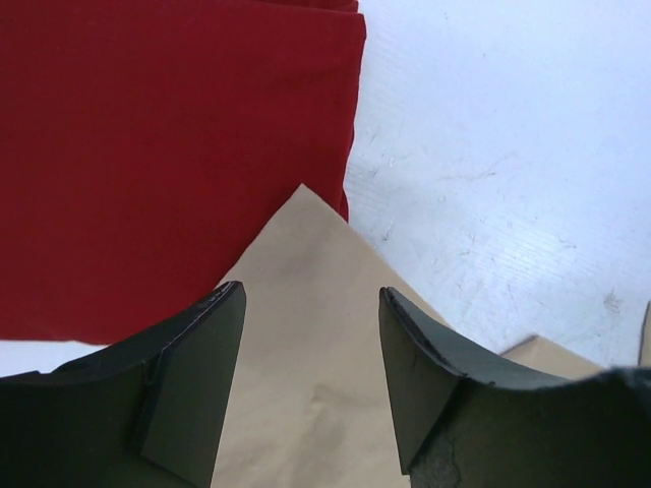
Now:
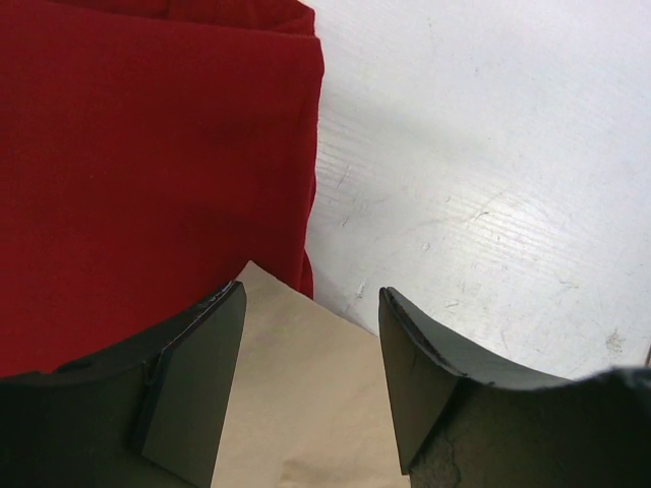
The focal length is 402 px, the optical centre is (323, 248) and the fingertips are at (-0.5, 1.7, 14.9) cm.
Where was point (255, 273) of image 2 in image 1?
[305, 194]
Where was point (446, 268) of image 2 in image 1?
[458, 220]
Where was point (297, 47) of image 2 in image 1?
[346, 21]
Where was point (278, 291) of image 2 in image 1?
[323, 211]
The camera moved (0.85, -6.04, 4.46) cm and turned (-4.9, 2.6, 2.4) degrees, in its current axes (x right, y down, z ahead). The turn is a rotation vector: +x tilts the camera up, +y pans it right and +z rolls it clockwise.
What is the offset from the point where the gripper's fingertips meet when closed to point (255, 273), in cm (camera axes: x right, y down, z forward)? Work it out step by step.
In image 1: (305, 194)
Lens distortion: small
Without the rotation = (305, 194) rotated by (4.9, -2.6, -2.4) degrees = (283, 159)
Shift in y = 159 − 273 = -114 px
Pixels from centre = 159 − 248 = -89 px
Depth = (focal length × move down − pixels from centre × move ahead) / shift = (402 × (-6.04) − (-89) × 4.46) / (-114) = (-2428.08 − (-396.94)) / (-114) = -2031.14 / (-114) = 17.8 cm
Right of the camera = (x − centre x) × depth / focal length = (255 − 323) × 17.8 / 402 = -3.0 cm
Down from the camera = (y − centre y) × depth / focal length = (273 − 248) × 17.8 / 402 = 1.1 cm
Offset = (right, down, depth) − fingertips = (-3.0, 1.1, 17.8) − (-0.5, 1.7, 14.9) = (-2.5, -0.6, 2.9) cm
Between the fingers? no
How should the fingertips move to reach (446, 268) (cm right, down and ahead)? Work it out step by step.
In image 1: (458, 220)
Lens distortion: small
Without the rotation = (458, 220) rotated by (4.9, -2.6, -2.4) degrees = (437, 181)
Shift in y = 181 − 268 = -87 px
Pixels from centre = 181 − 248 = -67 px
Depth = (focal length × move down − pixels from centre × move ahead) / shift = (402 × (-6.04) − (-67) × 4.46) / (-87) = (-2428.08 − (-298.82)) / (-87) = -2129.26 / (-87) = 24.5 cm
Right of the camera = (x − centre x) × depth / focal length = (446 − 323) × 24.5 / 402 = 7.5 cm
Down from the camera = (y − centre y) × depth / focal length = (268 − 248) × 24.5 / 402 = 1.2 cm
Offset = (right, down, depth) − fingertips = (7.5, 1.2, 24.5) − (-0.5, 1.7, 14.9) = (8.0, -0.5, 9.6) cm
Between the fingers? no
